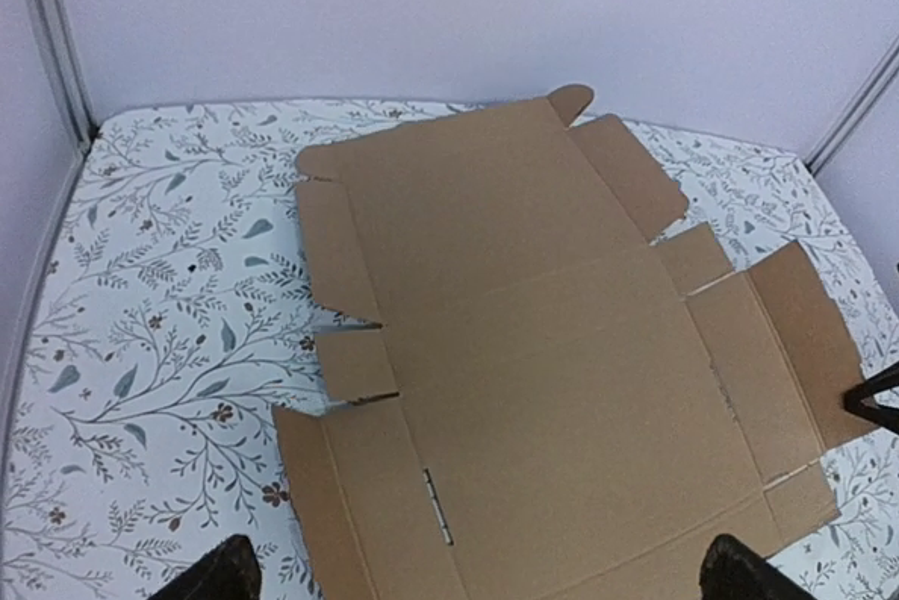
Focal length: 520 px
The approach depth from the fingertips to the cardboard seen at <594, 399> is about 271 mm.
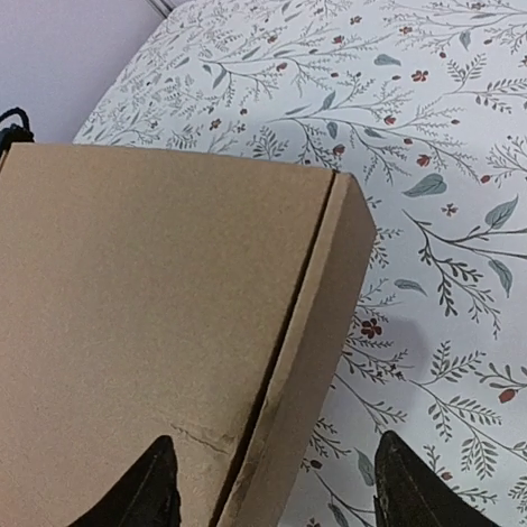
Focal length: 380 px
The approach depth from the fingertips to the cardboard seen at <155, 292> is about 52 mm.
